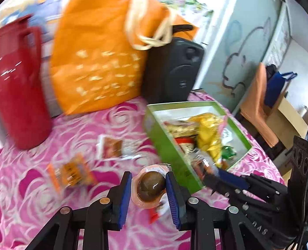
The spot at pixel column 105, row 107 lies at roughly 35 cm from the camera.
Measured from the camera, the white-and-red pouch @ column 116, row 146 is 27 cm away.
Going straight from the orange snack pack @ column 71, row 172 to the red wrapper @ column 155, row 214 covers 16 cm.
